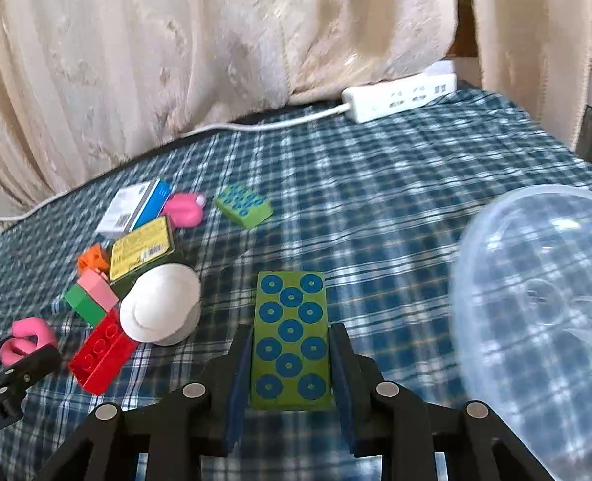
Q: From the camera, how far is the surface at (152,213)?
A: Around 27.9 centimeters.
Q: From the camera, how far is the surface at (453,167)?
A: Around 26.2 centimeters.
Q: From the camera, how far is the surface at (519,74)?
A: Around 36.6 centimeters.
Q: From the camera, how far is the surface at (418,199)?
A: Around 24.0 centimeters.
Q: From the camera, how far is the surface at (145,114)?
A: Around 43.9 centimeters.
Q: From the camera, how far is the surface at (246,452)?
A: Around 13.0 centimeters.
